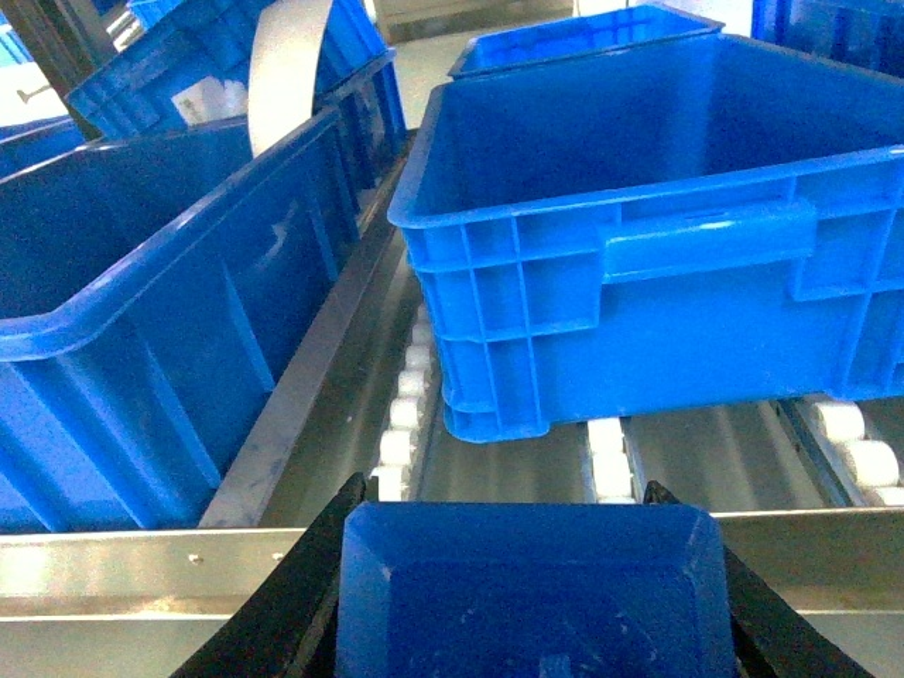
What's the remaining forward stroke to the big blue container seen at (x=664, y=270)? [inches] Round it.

8 in

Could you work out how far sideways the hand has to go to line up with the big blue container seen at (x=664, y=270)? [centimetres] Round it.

9 cm to the right

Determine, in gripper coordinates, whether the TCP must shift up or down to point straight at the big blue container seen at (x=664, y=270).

down

